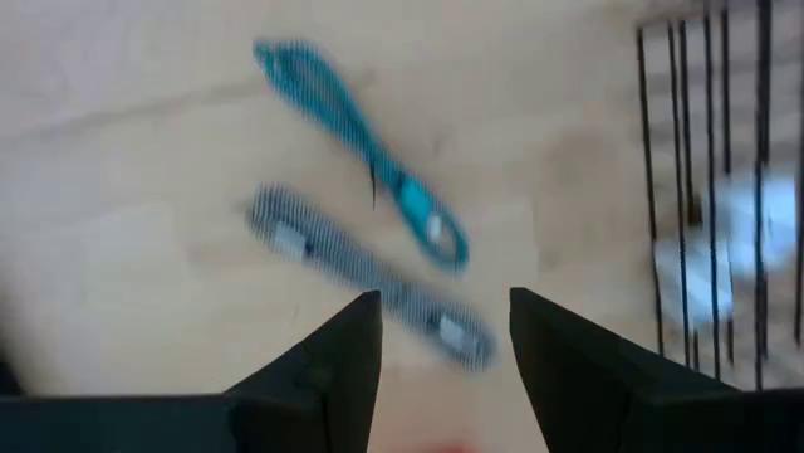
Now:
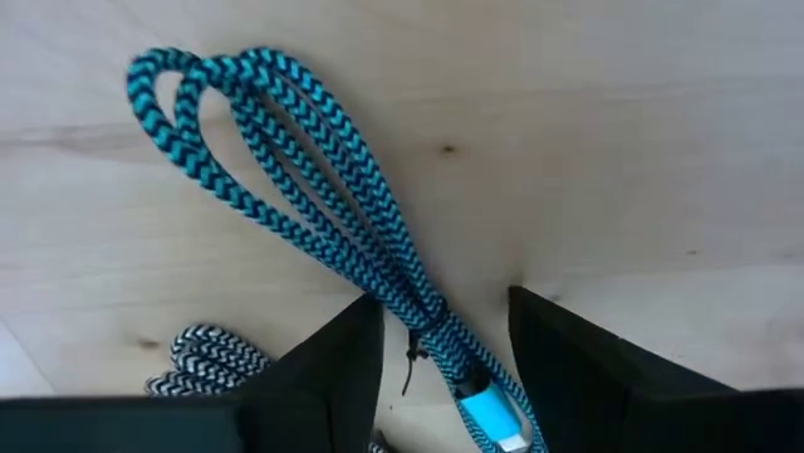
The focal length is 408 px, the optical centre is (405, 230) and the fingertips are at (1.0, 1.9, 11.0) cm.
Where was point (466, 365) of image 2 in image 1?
[396, 177]
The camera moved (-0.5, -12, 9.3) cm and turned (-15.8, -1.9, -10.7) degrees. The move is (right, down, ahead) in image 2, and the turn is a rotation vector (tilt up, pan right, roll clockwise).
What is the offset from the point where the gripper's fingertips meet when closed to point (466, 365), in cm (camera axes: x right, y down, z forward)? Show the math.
Match in image 1: (396, 177)
Lens distortion: small
Corrected for the turn = (396, 177) rotated by (15.8, 1.9, 10.7) degrees = (431, 56)
Disparity in y = 56 - 365 = -309 px
Pixels from centre = 56 - 230 = -174 px
Depth = (focal length * move down - pixels from centre * move ahead) / disparity = (408 * (-12) - (-174) * 9.3) / (-309) = (-4896 - (-1618.2)) / (-309) = -3277.8 / (-309) = 10.6 cm
Right of the camera = (x - centre x) * depth / focal length = (466 - 405) * 10.6 / 408 = 1.6 cm
Down from the camera = (y - centre y) * depth / focal length = (365 - 230) * 10.6 / 408 = 3.5 cm
Offset = (right, down, depth) - fingertips = (1.6, 3.5, 10.6) - (1.0, 1.9, 11.0) = (0.6, 1.6, -0.4) cm
Would the fingertips close on that exact spot? maybe
